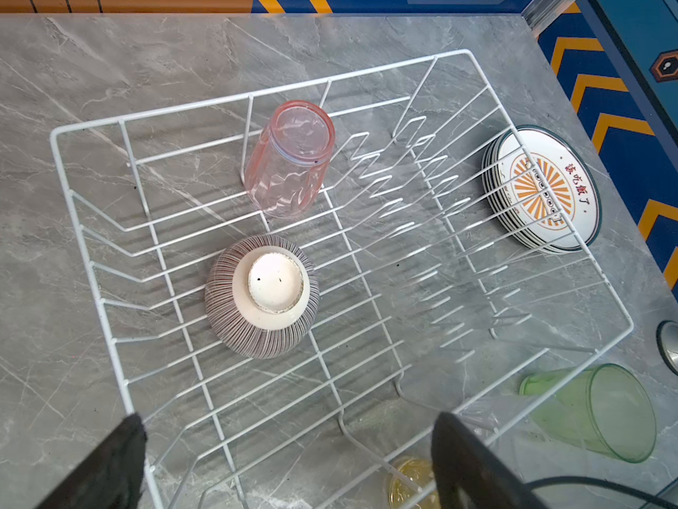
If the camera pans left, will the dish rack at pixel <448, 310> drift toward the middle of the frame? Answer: no
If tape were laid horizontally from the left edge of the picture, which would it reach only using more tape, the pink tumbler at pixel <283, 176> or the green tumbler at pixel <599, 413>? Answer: the green tumbler
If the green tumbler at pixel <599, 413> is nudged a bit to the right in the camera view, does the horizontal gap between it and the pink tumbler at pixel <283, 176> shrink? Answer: no
